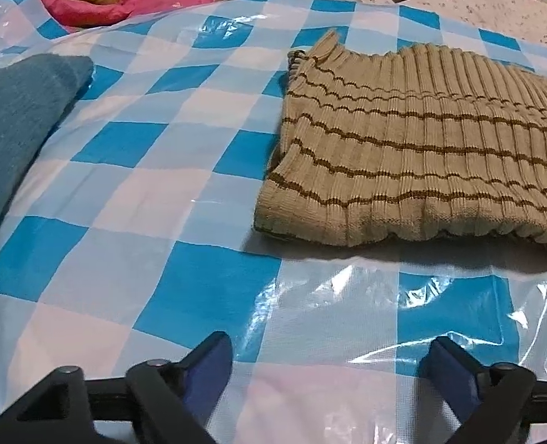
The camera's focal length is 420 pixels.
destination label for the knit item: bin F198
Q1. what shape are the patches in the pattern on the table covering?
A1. they're squares, laid out in a checkered pattern.

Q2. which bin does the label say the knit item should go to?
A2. the label says it should go to bin F198.

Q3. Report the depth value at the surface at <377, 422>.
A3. 13 centimetres

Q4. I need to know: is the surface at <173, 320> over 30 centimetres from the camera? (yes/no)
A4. no

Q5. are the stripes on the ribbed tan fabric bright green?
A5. no, the stripes on it are dark brown.

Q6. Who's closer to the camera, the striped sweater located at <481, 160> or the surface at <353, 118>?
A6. the striped sweater located at <481, 160>

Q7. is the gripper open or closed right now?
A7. it's open

